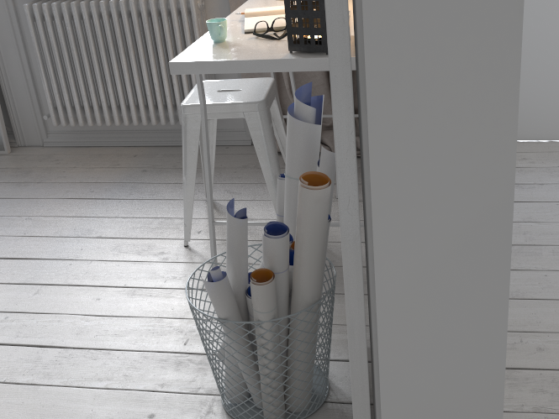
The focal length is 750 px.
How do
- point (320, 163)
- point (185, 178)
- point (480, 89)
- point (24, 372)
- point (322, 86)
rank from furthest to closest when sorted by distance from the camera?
point (322, 86), point (185, 178), point (24, 372), point (320, 163), point (480, 89)

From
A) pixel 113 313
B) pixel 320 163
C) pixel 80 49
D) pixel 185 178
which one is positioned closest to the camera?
pixel 320 163

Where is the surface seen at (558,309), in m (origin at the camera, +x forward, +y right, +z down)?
(2.20, 0.84, 0.30)

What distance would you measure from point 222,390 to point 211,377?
0.64 ft

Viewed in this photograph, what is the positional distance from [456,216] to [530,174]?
206cm

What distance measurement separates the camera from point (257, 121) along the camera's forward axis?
2592mm

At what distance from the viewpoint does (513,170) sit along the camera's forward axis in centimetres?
113

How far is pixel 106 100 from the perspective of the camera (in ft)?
12.0

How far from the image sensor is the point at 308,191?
1568 millimetres

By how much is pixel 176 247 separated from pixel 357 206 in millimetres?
1668

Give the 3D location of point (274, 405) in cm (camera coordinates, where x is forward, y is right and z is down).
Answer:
(183, -1, 49)

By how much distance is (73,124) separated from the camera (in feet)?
12.3

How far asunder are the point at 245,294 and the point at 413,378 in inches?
20.9

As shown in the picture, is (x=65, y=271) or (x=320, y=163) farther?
(x=65, y=271)

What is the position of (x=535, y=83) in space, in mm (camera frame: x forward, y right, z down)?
(3300, 1147, -566)

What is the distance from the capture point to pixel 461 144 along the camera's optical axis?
1.13 meters

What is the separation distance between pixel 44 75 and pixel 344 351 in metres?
2.29

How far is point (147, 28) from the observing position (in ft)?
11.3

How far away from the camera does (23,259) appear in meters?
2.83

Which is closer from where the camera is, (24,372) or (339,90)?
(339,90)

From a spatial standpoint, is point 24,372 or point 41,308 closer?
point 24,372

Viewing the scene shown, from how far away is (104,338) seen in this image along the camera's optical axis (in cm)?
230

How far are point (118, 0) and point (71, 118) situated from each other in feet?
2.11
